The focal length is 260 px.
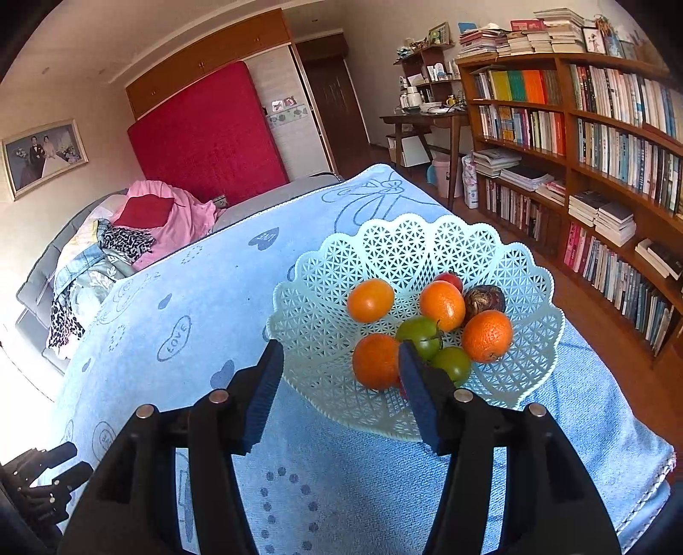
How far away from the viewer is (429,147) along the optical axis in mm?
2452

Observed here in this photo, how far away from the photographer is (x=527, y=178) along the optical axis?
110.1cm

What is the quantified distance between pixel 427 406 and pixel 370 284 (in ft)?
0.49

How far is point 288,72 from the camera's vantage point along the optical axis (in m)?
2.51

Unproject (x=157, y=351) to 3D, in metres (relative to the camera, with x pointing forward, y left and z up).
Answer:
(0.297, 0.254, -0.100)

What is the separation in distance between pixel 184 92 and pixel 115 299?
313.6 cm

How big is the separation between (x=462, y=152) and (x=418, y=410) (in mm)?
2108

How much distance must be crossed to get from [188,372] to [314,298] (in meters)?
0.18

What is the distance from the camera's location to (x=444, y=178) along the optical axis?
6.474 feet

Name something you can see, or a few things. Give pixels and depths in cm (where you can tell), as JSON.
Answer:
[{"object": "dark brown fruit", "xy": [485, 301], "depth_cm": 18.2}, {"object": "basket", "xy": [316, 299], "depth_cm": 22.9}, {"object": "bookshelf", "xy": [598, 128]}]

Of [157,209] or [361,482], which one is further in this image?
[157,209]

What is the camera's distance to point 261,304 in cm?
31.1

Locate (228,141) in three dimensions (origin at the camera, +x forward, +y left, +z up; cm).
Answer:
(255.9, 128.2, 161.8)

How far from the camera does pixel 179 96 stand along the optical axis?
2.16m

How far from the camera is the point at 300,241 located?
393 millimetres

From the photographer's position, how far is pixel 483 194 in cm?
161.8

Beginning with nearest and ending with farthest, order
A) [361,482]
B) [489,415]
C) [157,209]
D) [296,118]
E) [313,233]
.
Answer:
1. [489,415]
2. [361,482]
3. [313,233]
4. [157,209]
5. [296,118]

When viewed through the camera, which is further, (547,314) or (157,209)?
(157,209)
